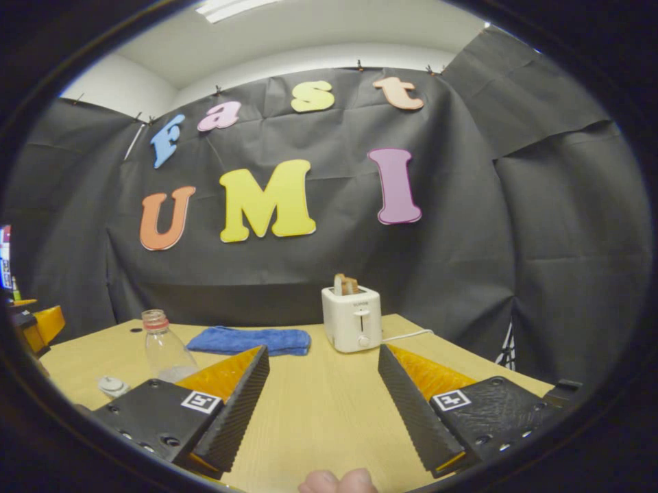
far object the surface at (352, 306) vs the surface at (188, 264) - the surface at (188, 264)
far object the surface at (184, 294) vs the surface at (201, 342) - the surface at (184, 294)
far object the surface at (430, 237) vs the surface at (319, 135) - the surface at (319, 135)
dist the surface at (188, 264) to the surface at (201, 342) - 38.5 centimeters
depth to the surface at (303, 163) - 76.2 centimeters
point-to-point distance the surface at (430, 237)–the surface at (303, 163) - 53.9 centimeters
